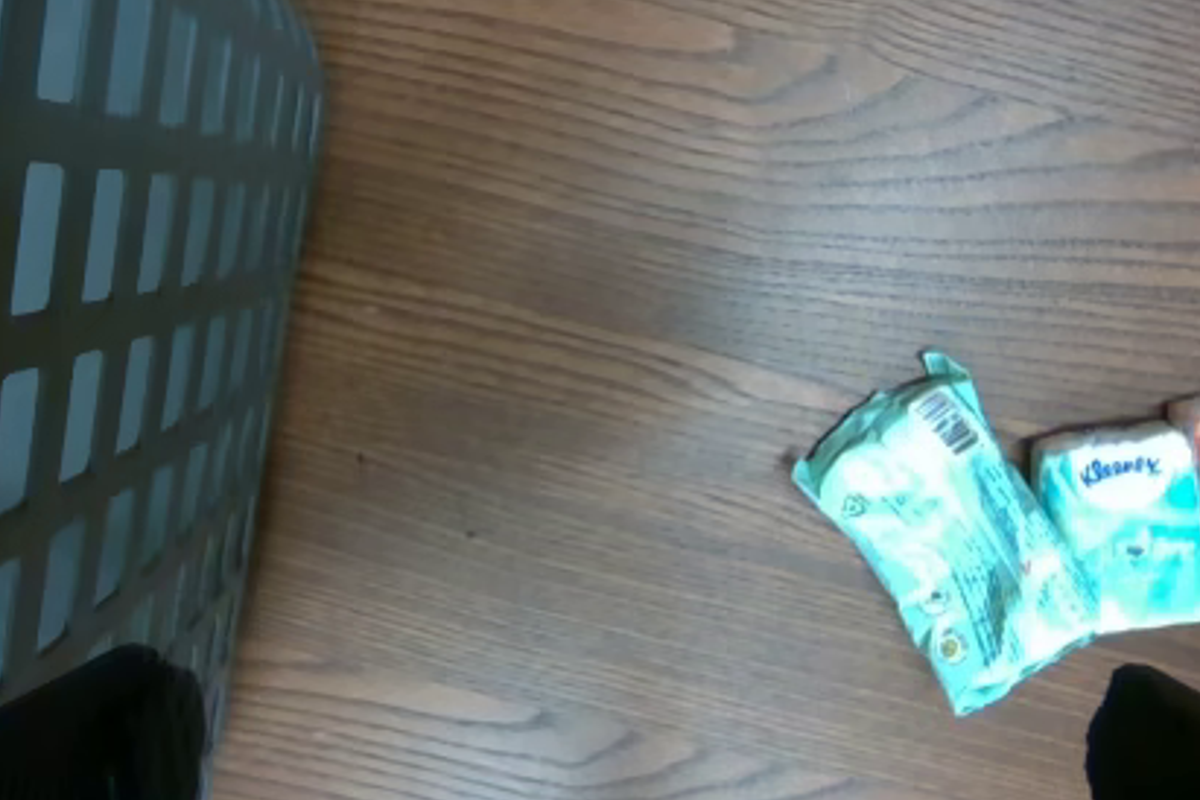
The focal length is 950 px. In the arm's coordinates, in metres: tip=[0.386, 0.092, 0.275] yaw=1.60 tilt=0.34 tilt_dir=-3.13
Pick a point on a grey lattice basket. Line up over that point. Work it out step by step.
Grey lattice basket: at (103, 103)
Going straight down, the gripper lands at: (632, 372)
Error right in the picture ≈ -0.098 m
Error up in the picture ≈ 0.072 m
Picture right, in the arm's axes = (cos(yaw), sin(yaw)) = (cos(1.60), sin(1.60)) = (-0.029, 1.000)
Picture up, in the arm's axes = (-sin(yaw), cos(yaw)) = (-1.000, -0.029)
Move = error right × picture right + error up × picture up = -0.098 × (-0.029, 1.000) + 0.072 × (-1.000, -0.029) = (-0.069, -0.100) m
Target = tip + move = (0.386, 0.092) + (-0.069, -0.100) = (0.317, -0.008) m
Distance to move = √((-0.069)² + (-0.100)²) = 0.121 m
Lined up before moving (within 0.02 m)? 0.121 ≥ 0.02, so no
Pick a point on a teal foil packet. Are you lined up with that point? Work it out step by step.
Teal foil packet: at (909, 480)
Going straight down, the gripper lands at: (632, 372)
Error right in the picture ≈ 0.105 m
Error up in the picture ≈ -0.037 m
Picture right, in the arm's axes = (cos(yaw), sin(yaw)) = (cos(1.60), sin(1.60)) = (-0.029, 1.000)
Picture up, in the arm's axes = (-sin(yaw), cos(yaw)) = (-1.000, -0.029)
Move = error right × picture right + error up × picture up = 0.105 × (-0.029, 1.000) + (-0.037) × (-1.000, -0.029) = (0.034, 0.106) m
Target = tip + move = (0.386, 0.092) + (0.034, 0.106) = (0.420, 0.198) m
Distance to move = √(0.034² + 0.106²) = 0.111 m
Lined up (within 0.02 m)? 0.111 ≥ 0.02, so no
